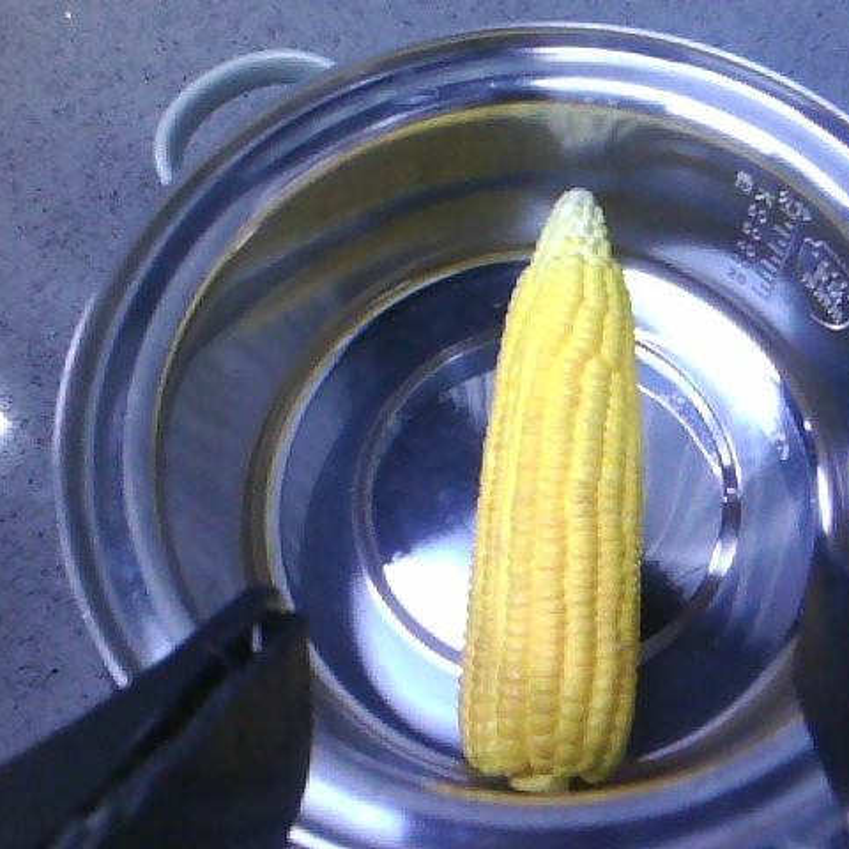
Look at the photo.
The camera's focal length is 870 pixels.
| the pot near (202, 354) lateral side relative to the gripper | left |
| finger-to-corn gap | 108 mm |
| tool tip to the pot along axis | 137 mm |
